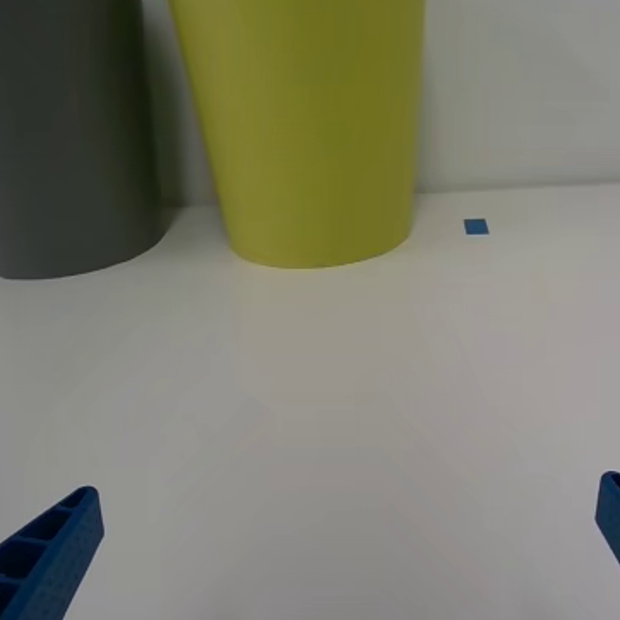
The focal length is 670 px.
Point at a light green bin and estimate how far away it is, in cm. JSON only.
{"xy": [305, 96], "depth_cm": 45.9}
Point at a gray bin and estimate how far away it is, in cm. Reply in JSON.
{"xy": [48, 125], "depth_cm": 48.8}
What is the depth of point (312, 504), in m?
0.294
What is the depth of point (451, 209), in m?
0.626
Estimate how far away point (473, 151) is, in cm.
65.7
